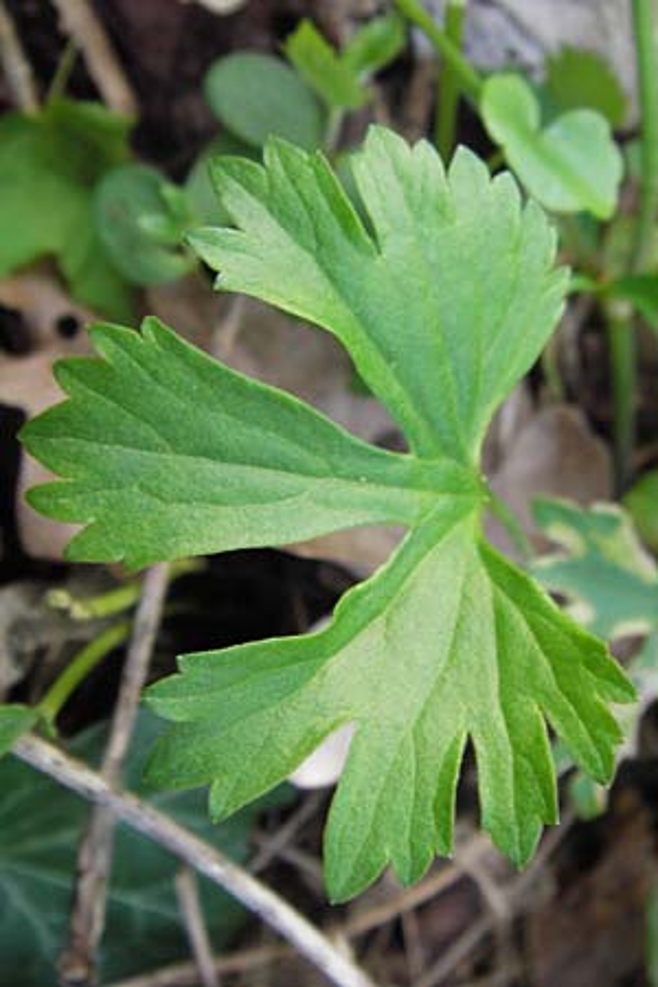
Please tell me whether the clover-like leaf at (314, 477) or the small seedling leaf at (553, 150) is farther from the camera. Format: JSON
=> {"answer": "small seedling leaf"}
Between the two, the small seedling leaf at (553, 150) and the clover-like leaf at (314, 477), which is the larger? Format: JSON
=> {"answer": "clover-like leaf"}
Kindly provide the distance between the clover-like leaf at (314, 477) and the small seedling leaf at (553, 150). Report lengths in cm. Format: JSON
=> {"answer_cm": 4.4}
